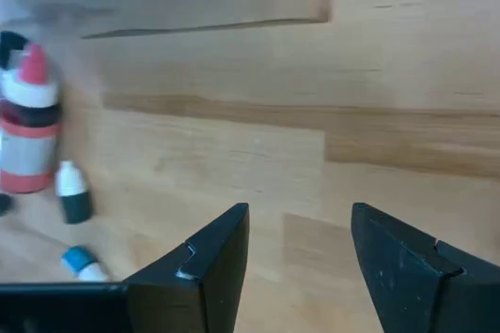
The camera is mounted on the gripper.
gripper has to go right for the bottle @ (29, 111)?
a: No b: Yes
a
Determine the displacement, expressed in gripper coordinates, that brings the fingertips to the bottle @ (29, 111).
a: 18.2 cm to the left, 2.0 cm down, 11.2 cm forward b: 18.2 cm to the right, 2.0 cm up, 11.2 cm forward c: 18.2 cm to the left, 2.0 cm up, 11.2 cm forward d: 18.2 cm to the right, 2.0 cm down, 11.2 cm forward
c
